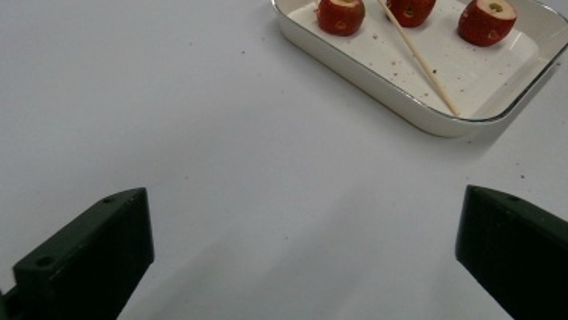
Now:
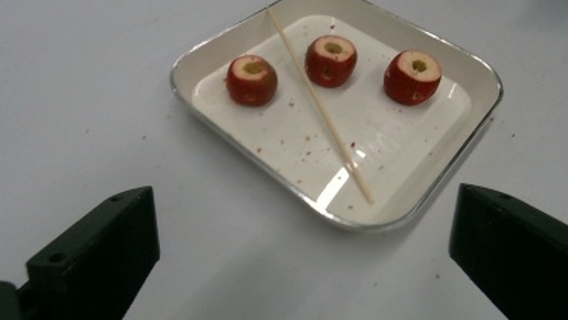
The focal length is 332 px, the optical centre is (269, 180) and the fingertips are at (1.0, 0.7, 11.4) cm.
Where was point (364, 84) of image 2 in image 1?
[439, 27]
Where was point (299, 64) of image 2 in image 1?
[383, 2]
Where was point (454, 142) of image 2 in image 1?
[526, 77]
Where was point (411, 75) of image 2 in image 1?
[490, 13]
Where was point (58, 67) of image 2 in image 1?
out of view
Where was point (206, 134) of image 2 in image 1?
[299, 54]
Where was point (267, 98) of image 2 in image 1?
[354, 28]
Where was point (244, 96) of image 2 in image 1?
[335, 24]
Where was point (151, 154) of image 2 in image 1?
[251, 66]
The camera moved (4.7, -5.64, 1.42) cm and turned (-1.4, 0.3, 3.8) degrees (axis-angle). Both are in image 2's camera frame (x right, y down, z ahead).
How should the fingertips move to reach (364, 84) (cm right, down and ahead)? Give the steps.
In image 1: (439, 27)
Lens distortion: small
Without the rotation = (439, 27) rotated by (1.4, -0.3, -3.8) degrees = (428, 6)
Shift in y = 6 - 84 = -78 px
Pixels from centre = 6 - 180 = -174 px
Depth = (focal length * move down - pixels from centre * move ahead) / shift = (332 * (-5.64) - (-174) * 1.42) / (-78) = (-1872.48 - (-247.08)) / (-78) = -1625.4 / (-78) = 20.8 cm
Right of the camera = (x - centre x) * depth / focal length = (364 - 269) * 20.8 / 332 = 6.0 cm
Down from the camera = (y - centre y) * depth / focal length = (84 - 180) * 20.8 / 332 = -6.0 cm
Offset = (right, down, depth) - fingertips = (6.0, -6.0, 20.8) - (1.0, 0.7, 11.4) = (5.0, -6.7, 9.4) cm
Is that point where the fingertips would close? no
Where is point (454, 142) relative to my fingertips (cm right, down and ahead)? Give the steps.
In image 1: (526, 77)
Lens distortion: small
Without the rotation = (526, 77) rotated by (1.4, -0.3, -3.8) degrees = (518, 52)
Shift in y = 52 - 142 = -90 px
Pixels from centre = 52 - 180 = -128 px
Depth = (focal length * move down - pixels from centre * move ahead) / shift = (332 * (-5.64) - (-128) * 1.42) / (-90) = (-1872.48 - (-181.76)) / (-90) = -1690.72 / (-90) = 18.8 cm
Right of the camera = (x - centre x) * depth / focal length = (454 - 269) * 18.8 / 332 = 10.5 cm
Down from the camera = (y - centre y) * depth / focal length = (142 - 180) * 18.8 / 332 = -2.2 cm
Offset = (right, down, depth) - fingertips = (10.5, -2.2, 18.8) - (1.0, 0.7, 11.4) = (9.5, -2.9, 7.4) cm
Is that point where the fingertips would close? no
